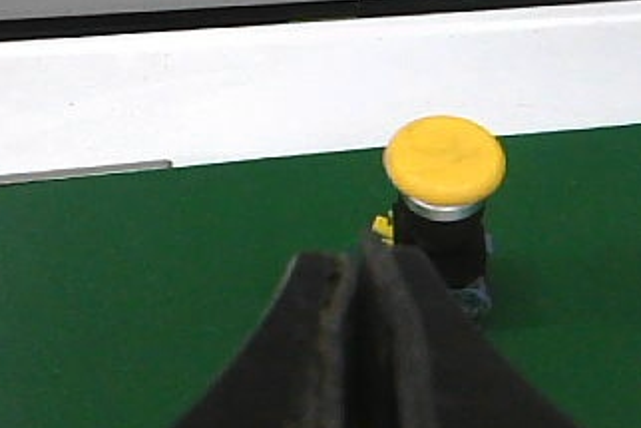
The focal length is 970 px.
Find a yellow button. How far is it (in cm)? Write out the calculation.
Pixel: (444, 162)
Endpoints: (385, 161), (504, 161)
Size in pixels = 504 - 385 = 119 px
Actual size: about 3.6 cm
Distance = focal length * actual size / size in pixels = 970 * 3.6 / 119 = 29.3 cm
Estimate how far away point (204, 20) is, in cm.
60.7
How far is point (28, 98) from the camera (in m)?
0.546
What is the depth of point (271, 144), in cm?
52.0
